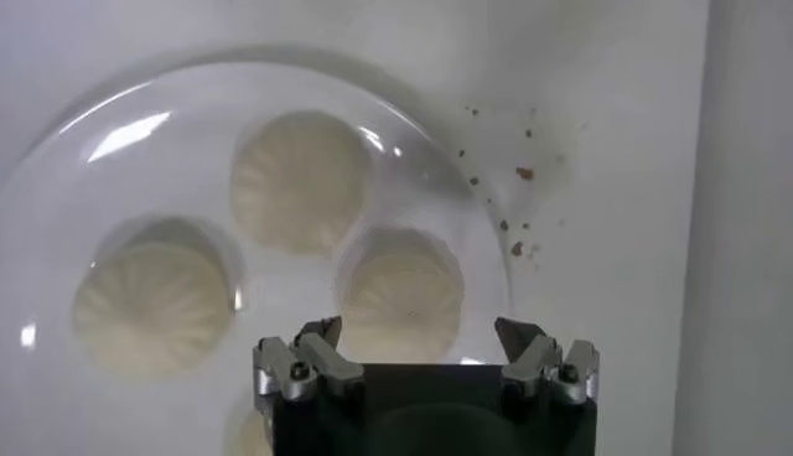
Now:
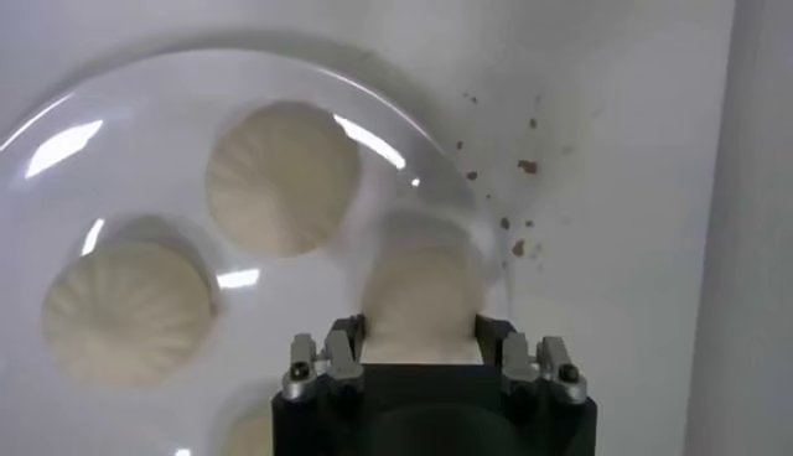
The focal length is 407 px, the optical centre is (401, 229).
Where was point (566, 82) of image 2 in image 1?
[559, 95]
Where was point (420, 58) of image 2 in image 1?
[426, 73]
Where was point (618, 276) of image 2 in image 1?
[609, 276]
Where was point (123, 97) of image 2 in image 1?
[154, 105]
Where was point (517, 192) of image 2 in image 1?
[515, 197]
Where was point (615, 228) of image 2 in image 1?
[605, 230]
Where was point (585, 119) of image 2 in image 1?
[577, 129]
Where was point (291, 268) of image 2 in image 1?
[306, 266]
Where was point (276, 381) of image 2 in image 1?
hidden
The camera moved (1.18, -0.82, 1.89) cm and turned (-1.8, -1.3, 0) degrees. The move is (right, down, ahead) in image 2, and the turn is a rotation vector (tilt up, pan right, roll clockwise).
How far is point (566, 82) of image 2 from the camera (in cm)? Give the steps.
Match in image 1: (559, 95)
Lens distortion: small
With the camera's turn undone = (559, 95) rotated by (1.8, 1.3, 0) degrees = (572, 79)
Parallax in x = 572 - 566 = 6 px, too small to triangulate
Depth ≈ 28.9 cm
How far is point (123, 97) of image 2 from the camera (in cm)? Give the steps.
Match in image 1: (154, 105)
Lens distortion: small
With the camera's turn undone = (154, 105) rotated by (1.8, 1.3, 0) degrees = (164, 93)
Parallax in x = 164 - 123 = 41 px
Pixels from centre = 164 - 401 = -237 px
Depth = (focal length · move right - pixels from centre · move ahead) / parallax = (407 · 1.18 - (-237) · 1.89) / 41 = (480.26 - (-447.93)) / 41 = 928.19 / 41 = 22.6 cm
